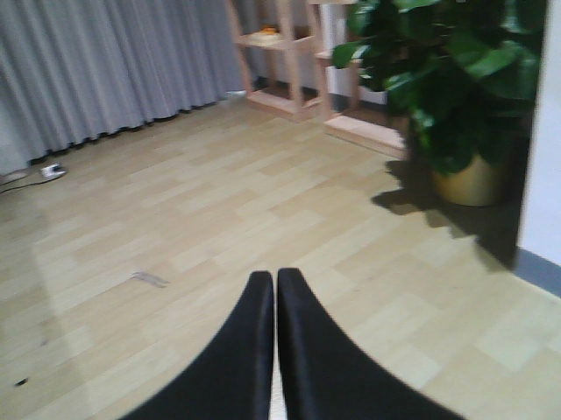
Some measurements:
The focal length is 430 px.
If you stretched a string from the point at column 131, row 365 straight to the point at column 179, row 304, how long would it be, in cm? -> ~25.9 centimetres
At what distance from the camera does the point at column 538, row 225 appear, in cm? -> ~126.0 centimetres
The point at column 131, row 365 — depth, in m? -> ~1.290 metres
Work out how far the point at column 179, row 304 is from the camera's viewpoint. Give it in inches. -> ~58.9 inches
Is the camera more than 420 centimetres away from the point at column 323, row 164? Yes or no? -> No
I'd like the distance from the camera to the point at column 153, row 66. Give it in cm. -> ~303.3 centimetres
